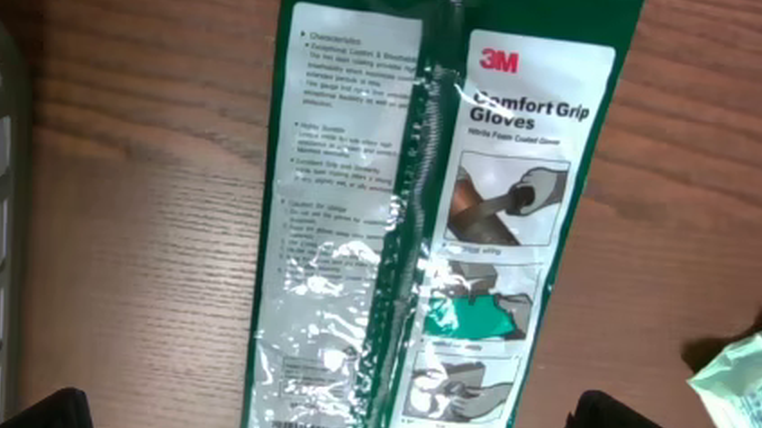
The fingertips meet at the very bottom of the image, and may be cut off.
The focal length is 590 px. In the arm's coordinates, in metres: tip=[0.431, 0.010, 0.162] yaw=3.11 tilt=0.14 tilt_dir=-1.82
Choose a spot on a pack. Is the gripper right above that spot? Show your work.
Pack: pixel (445, 216)
Where the gripper would land: (309, 177)
Error right in the picture ≈ 0.058 m
Error up in the picture ≈ -0.015 m
Picture right, in the arm's axes = (cos(yaw), sin(yaw)) = (cos(3.11), sin(3.11)) = (-1.000, 0.032)
Picture up, in the arm's axes = (-sin(yaw), cos(yaw)) = (-0.032, -1.000)
Move = error right × picture right + error up × picture up = 0.058 × (-1.000, 0.032) + (-0.015) × (-0.032, -1.000) = (-0.058, 0.017) m
Target = tip + move = (0.431, 0.010) + (-0.058, 0.017) = (0.373, 0.027) m
Length of the move = √((-0.058)² + 0.017²) = 0.060 m
Lined up (within 0.02 m)? 0.060 ≥ 0.02, so no
